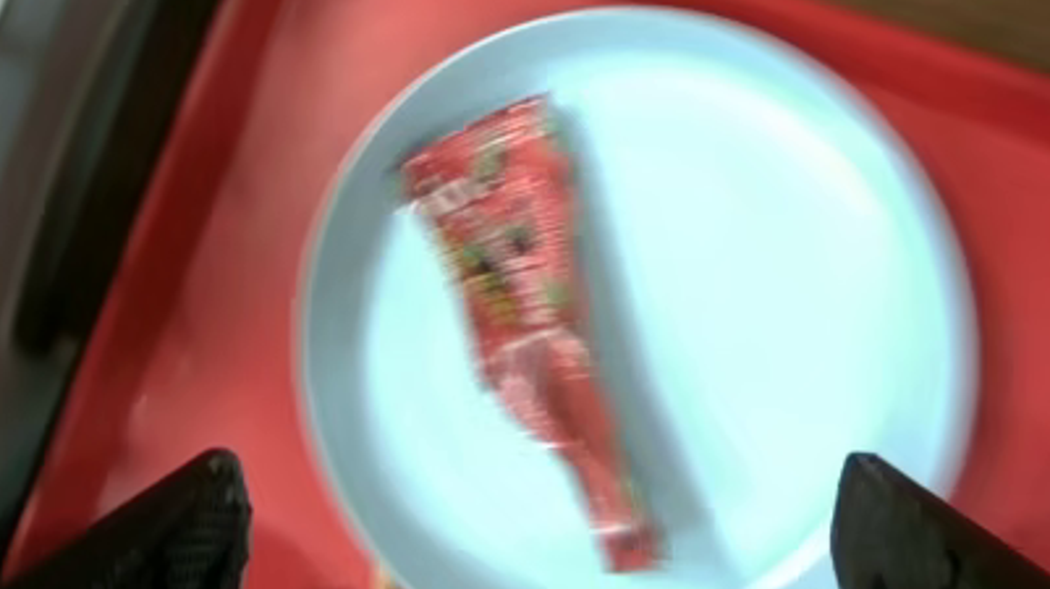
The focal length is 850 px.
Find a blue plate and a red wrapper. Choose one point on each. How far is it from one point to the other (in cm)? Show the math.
Blue plate: pixel (771, 257), depth ≈ 23.8 cm
Red wrapper: pixel (485, 181), depth ≈ 25.7 cm
Difference across the image ≈ 8.4 cm
Depth difference = 25.7 − 23.8 = 1.9 cm
Straight-line distance = √(difference across the image² + depth difference²) = √(8.4² + 1.9²) = 8.6 cm
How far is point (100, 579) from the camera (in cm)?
6.5
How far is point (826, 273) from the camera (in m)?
0.232
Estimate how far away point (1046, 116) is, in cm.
21.9
